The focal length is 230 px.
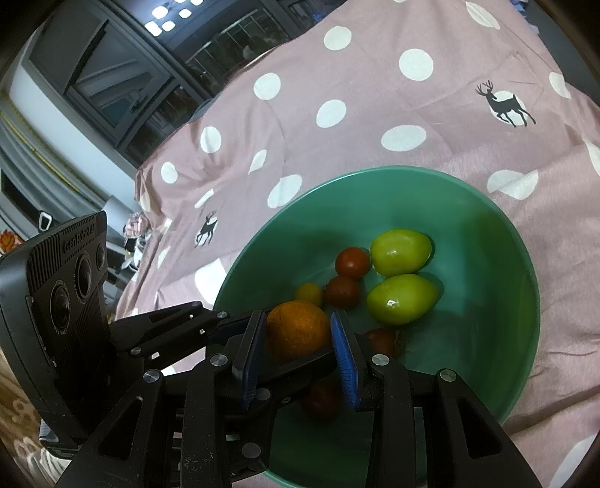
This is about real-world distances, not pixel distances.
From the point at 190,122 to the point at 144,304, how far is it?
48.2cm

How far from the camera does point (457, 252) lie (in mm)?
137

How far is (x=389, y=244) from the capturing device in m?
0.166

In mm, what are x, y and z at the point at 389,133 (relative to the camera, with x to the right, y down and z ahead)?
(135, -181, 287)

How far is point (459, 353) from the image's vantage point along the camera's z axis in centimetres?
11.6

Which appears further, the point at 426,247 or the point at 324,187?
the point at 324,187

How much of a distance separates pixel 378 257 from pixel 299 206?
76mm

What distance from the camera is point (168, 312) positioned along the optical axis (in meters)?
0.144

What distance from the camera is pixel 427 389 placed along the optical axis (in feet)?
0.207

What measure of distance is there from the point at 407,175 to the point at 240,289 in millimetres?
156

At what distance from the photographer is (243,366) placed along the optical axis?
2.97 inches

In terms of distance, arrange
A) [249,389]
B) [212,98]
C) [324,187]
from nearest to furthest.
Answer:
[249,389], [324,187], [212,98]

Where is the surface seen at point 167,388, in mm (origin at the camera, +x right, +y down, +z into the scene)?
(-47, 47, 64)

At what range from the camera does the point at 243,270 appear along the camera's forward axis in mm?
190

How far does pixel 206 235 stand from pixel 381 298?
391 millimetres

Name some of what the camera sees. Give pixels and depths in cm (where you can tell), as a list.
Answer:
- round teal plastic bowl [498,307]
- round orange [296,330]: 11.4 cm

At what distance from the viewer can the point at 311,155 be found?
1.211 feet

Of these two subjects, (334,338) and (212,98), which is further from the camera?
(212,98)
